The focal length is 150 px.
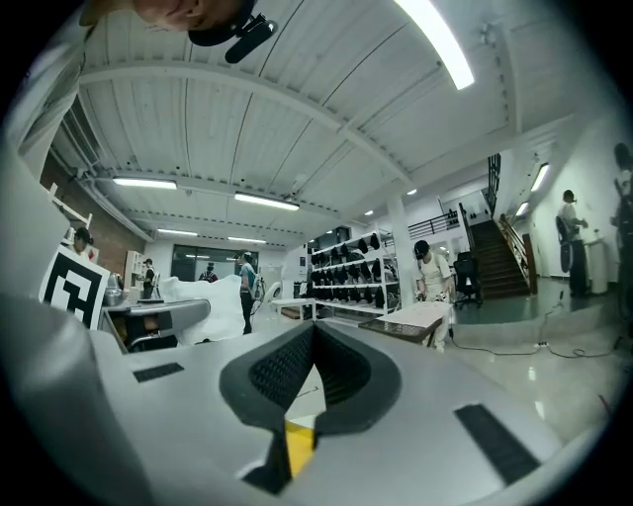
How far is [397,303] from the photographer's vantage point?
2.237 m

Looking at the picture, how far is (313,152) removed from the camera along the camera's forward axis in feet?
6.233

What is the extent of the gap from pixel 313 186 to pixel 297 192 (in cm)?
36.2

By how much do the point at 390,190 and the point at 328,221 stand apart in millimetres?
1944

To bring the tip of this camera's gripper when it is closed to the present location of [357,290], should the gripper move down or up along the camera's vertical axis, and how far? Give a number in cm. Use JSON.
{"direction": "down", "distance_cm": 66.3}

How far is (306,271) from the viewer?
5683 millimetres

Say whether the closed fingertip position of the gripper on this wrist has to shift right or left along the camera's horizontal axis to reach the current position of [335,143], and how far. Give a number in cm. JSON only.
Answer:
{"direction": "right", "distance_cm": 24.7}

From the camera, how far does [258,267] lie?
5.172 meters

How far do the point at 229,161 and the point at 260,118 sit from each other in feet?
2.910

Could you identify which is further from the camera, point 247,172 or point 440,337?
point 247,172

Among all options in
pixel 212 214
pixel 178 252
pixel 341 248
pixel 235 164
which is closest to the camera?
pixel 235 164

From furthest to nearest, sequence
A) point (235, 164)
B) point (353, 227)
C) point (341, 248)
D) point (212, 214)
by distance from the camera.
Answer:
point (353, 227) → point (212, 214) → point (341, 248) → point (235, 164)

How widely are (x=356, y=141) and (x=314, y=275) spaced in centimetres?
281.1

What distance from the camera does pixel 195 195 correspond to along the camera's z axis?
95.47 inches

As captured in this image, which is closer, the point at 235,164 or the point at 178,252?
the point at 235,164

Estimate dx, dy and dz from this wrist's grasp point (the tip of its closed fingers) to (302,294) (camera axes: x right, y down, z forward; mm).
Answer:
(-402, 1115, 3668)

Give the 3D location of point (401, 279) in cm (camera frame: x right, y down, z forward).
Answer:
(141.3, 51.0, 231.8)

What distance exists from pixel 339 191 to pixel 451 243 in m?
5.878

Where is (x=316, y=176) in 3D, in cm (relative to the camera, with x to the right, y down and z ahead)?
(-1.5, -124.7, 239.8)

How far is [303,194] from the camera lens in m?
2.896

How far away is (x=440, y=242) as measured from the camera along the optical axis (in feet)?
18.294

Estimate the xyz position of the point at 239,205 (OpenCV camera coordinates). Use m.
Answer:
(-1.742, -0.988, 3.037)

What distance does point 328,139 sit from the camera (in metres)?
1.687

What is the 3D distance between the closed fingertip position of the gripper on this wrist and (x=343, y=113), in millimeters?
2001

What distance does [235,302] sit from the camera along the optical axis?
0.641ft

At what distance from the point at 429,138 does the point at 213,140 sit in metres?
2.924

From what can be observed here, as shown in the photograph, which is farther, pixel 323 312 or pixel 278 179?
pixel 323 312
